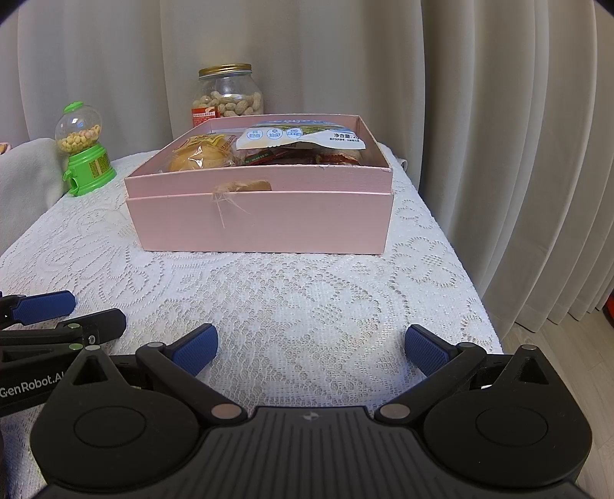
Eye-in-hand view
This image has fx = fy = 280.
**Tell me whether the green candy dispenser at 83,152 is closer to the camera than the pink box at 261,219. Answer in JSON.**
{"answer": false}

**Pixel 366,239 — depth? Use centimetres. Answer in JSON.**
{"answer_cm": 20.5}

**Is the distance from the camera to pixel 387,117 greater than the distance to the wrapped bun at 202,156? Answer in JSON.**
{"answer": true}

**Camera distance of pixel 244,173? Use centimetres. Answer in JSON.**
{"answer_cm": 17.8}

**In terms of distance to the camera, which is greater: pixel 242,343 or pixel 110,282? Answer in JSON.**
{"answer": "pixel 110,282"}

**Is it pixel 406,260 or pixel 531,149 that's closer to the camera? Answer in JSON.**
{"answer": "pixel 406,260"}

